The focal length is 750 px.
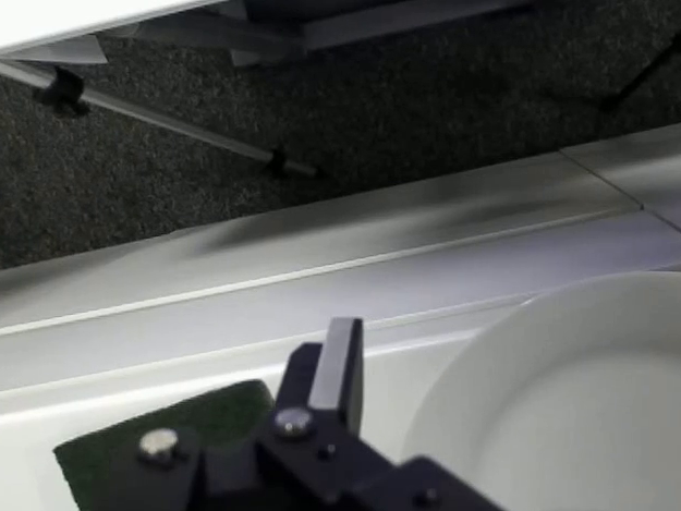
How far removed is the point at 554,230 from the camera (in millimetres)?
549

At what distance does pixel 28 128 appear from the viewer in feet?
4.417

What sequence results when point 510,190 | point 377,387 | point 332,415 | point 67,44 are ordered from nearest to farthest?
1. point 332,415
2. point 377,387
3. point 67,44
4. point 510,190

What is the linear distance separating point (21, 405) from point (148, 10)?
0.281m

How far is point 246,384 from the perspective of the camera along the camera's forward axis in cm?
38.9

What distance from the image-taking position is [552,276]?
1.388 feet

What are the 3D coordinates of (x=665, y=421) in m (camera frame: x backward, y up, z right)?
(-0.354, -0.082, 0.160)

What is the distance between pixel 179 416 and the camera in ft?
1.308

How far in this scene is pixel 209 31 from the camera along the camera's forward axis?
2.688ft

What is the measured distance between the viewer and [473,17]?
1169 mm

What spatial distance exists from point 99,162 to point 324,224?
617 millimetres

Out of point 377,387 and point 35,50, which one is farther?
point 35,50

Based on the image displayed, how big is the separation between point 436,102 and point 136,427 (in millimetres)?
913

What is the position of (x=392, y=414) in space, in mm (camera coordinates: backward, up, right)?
(-384, -83, 28)

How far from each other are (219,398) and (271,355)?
0.036 m

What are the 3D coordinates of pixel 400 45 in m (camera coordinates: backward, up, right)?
(-1.201, 0.336, 0.098)

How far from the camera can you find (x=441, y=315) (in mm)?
402

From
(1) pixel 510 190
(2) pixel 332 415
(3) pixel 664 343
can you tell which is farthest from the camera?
(1) pixel 510 190

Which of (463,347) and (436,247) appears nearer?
(463,347)

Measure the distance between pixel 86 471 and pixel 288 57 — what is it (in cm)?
86.3

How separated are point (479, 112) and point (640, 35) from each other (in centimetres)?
26.9

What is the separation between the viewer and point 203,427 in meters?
0.396

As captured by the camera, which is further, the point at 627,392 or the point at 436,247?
the point at 436,247
